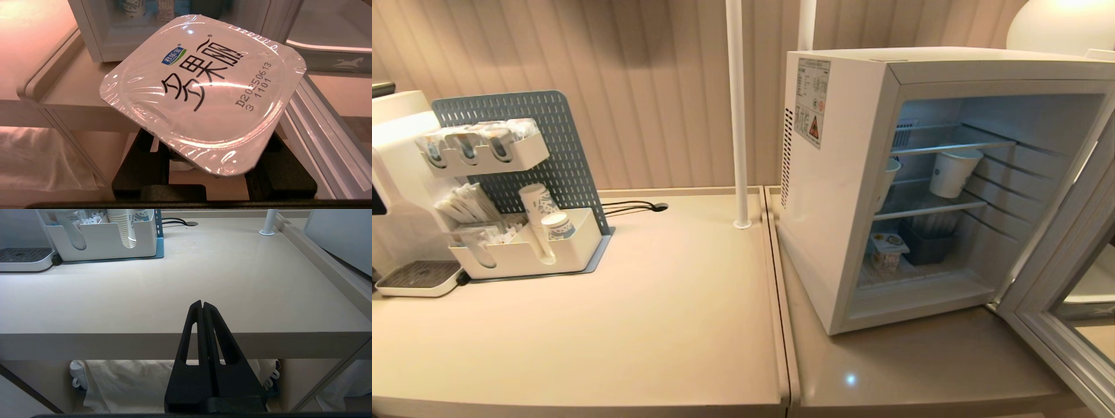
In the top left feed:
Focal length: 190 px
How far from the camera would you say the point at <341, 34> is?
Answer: Approx. 56 cm.
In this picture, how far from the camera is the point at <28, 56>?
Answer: Approx. 44 cm.
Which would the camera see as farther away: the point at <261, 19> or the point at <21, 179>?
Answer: The point at <21, 179>.
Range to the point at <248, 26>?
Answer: Approx. 42 cm.
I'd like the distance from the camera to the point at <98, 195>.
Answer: Approx. 80 cm.
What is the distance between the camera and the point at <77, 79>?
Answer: Approx. 40 cm.
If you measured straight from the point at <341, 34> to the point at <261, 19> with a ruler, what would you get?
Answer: Approx. 38 cm.
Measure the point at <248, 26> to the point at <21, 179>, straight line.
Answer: Approx. 96 cm.
